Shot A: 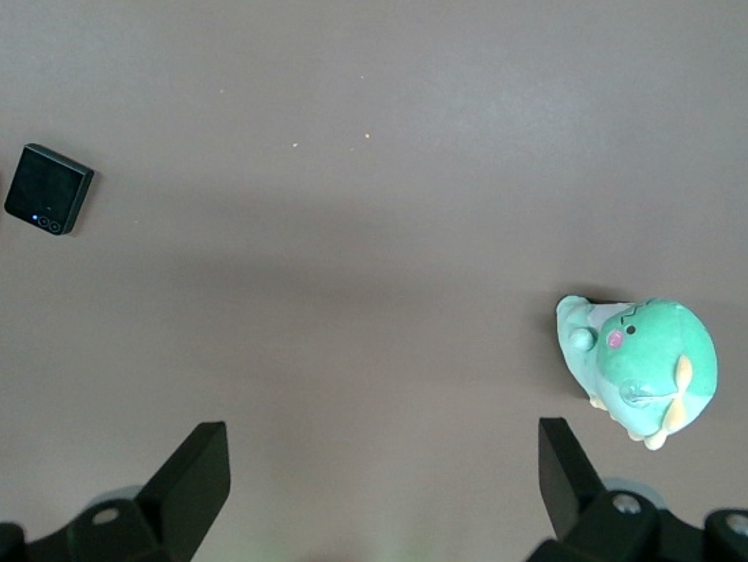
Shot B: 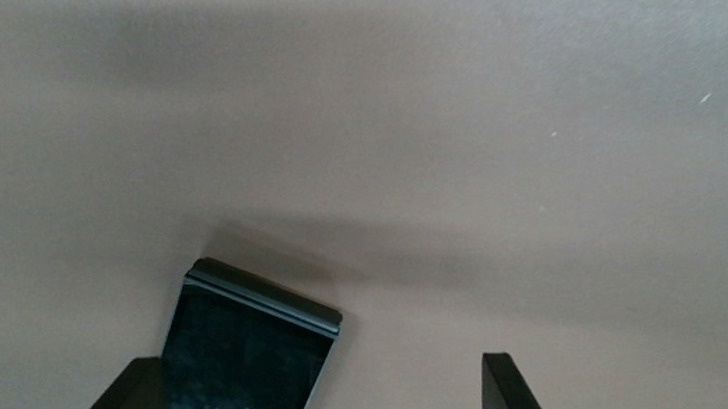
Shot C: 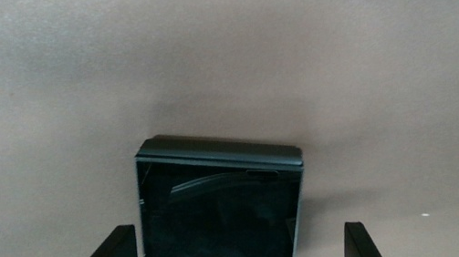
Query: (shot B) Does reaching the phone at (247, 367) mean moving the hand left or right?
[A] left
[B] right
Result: A
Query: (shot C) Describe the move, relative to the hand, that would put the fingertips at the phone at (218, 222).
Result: 0.4in left; 0.2in up; 0.2in back
